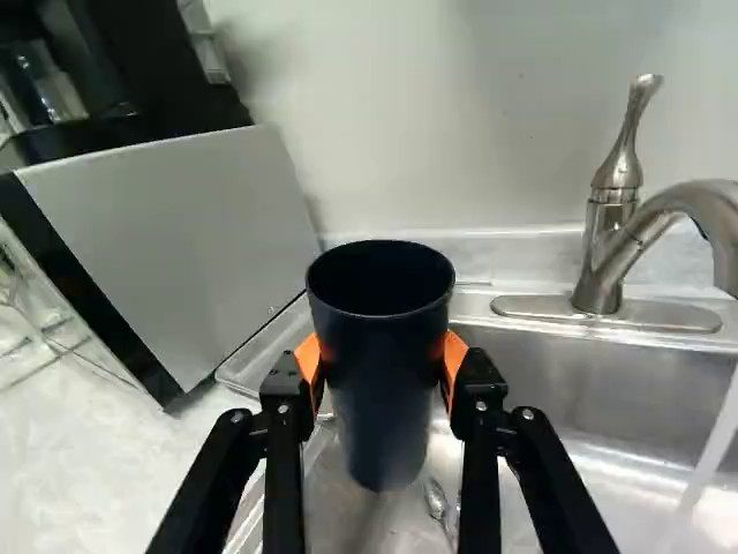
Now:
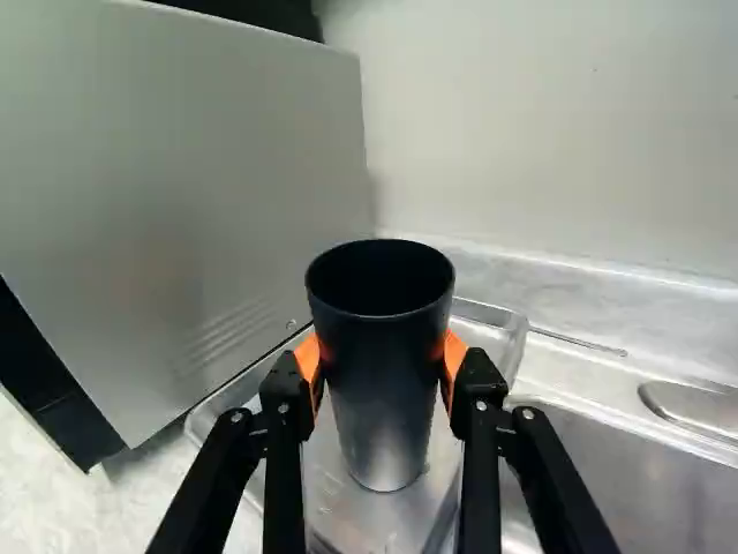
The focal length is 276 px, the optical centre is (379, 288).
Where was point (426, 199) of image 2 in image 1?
[351, 206]
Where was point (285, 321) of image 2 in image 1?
[267, 309]
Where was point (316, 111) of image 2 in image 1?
[256, 168]
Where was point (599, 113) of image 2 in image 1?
[435, 135]
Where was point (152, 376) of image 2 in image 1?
[190, 347]
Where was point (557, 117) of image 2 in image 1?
[413, 140]
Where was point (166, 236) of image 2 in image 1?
[183, 264]
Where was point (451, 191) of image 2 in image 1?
[366, 197]
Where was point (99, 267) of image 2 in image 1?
[153, 287]
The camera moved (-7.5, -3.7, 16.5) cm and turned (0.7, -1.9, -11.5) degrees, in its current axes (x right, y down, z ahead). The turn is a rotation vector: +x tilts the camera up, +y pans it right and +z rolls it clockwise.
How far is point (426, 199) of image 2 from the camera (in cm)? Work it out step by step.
In image 1: (351, 206)
Lens distortion: small
Corrected for the turn = (351, 206) rotated by (-0.7, 1.9, 11.5) degrees = (377, 207)
Shift in x = 377 − 426 = -49 px
Pixels from centre = 377 − 379 = -2 px
Depth = (focal length × move right − pixels from centre × move ahead) ÷ shift = (276 × (-7.5) − (-2) × 16.5) ÷ (-49) = (-2070 − (-33)) ÷ (-49) = -2037 ÷ (-49) = 41.6 cm
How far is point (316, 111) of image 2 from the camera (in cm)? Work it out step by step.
In image 1: (256, 168)
Lens distortion: small
Corrected for the turn = (256, 168) rotated by (-0.7, 1.9, 11.5) degrees = (293, 153)
Shift in y = 153 − 111 = 42 px
Pixels from centre = 153 − 288 = -135 px
Depth = (focal length × move down − pixels from centre × move ahead) ÷ shift = (276 × (-3.7) − (-135) × 16.5) ÷ 42 = (-1021.2 − (-2227.5)) ÷ 42 = 1206.3 ÷ 42 = 28.7 cm
